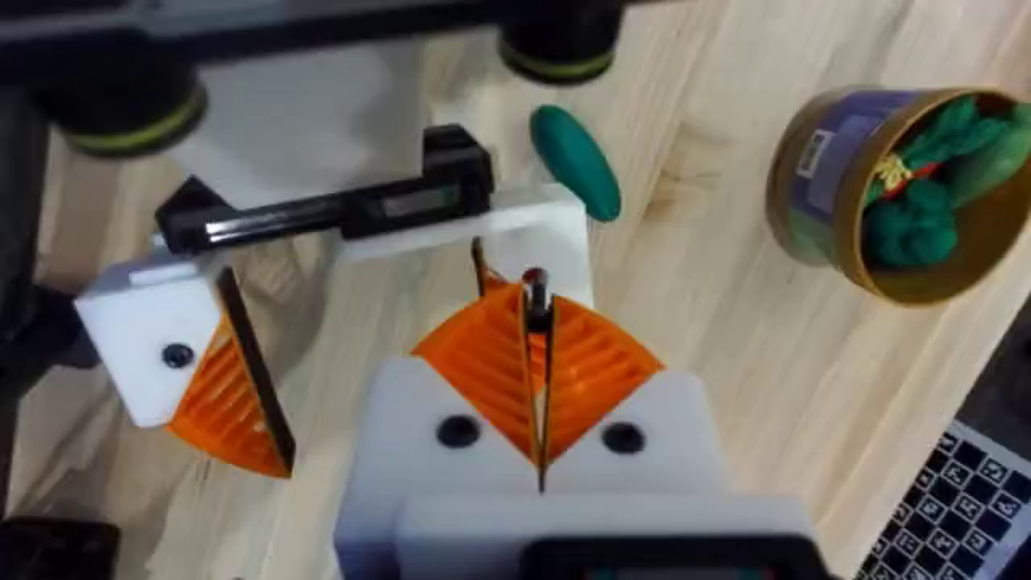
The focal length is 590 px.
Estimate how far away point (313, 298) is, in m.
0.391
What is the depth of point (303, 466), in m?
0.433
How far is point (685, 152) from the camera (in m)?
0.416
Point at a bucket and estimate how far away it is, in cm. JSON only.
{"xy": [822, 178], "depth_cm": 38.4}
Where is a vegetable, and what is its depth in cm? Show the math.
Location: (575, 161)
Opposite edges: (536, 108), (618, 216)
Span in the image = sqrt((618 - 536)^2 + (216 - 108)^2) = 136 px
Real span ≈ 8.8 cm
Distance from the camera = focal length * real span / span in the image = 590 * 8.8 / 136 = 38.2 cm
